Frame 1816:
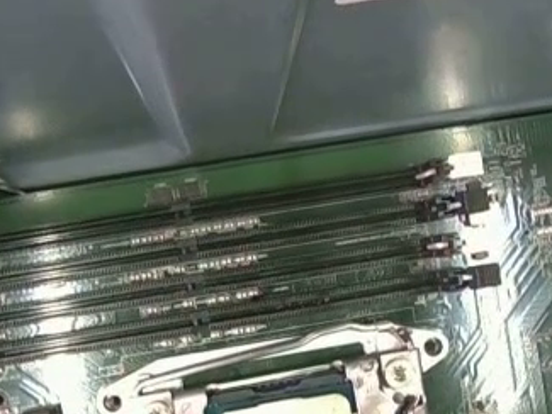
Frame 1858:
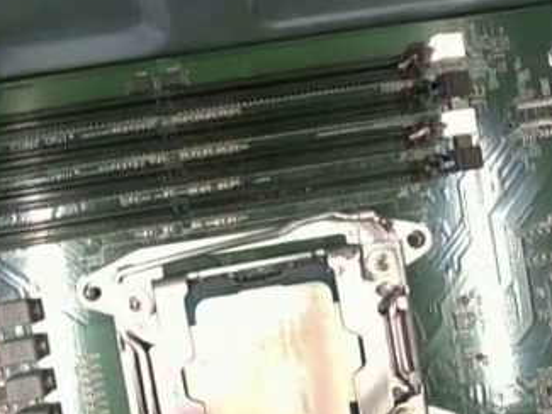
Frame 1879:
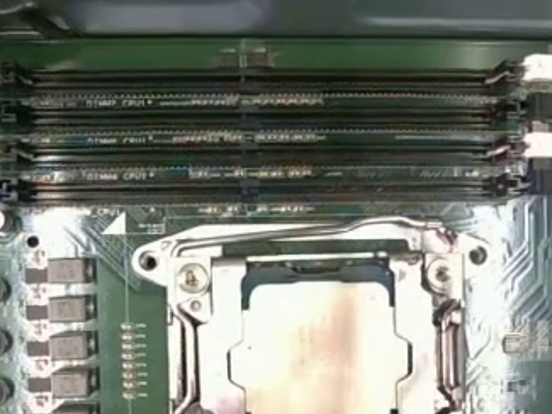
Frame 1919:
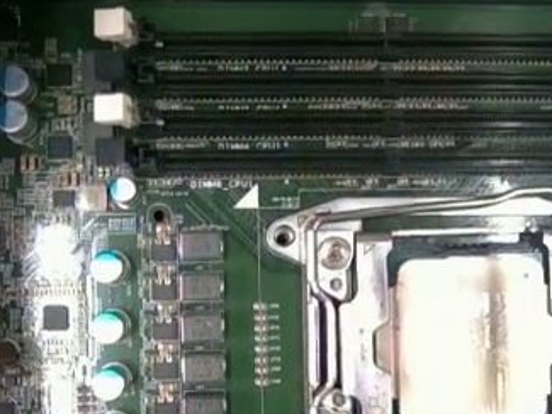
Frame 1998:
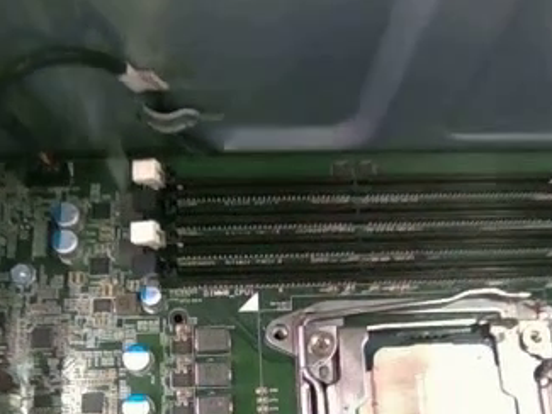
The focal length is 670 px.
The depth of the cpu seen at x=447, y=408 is 20 cm.
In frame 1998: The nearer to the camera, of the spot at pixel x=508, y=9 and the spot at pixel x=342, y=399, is the spot at pixel x=508, y=9.
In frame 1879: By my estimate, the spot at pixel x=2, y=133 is 18 cm from the camera.
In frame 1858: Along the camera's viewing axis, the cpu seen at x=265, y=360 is 18 cm out.
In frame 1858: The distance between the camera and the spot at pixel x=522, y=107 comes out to 20 cm.
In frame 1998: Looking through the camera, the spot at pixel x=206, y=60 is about 19 cm away.
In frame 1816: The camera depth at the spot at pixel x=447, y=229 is 19 cm.
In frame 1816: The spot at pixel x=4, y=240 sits 19 cm from the camera.
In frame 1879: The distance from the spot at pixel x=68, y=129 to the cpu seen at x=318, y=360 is 9 cm.
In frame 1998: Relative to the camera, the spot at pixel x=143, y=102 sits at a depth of 21 cm.
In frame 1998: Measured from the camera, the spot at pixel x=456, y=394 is 20 cm away.
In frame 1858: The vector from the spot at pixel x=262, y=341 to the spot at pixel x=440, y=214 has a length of 6 cm.
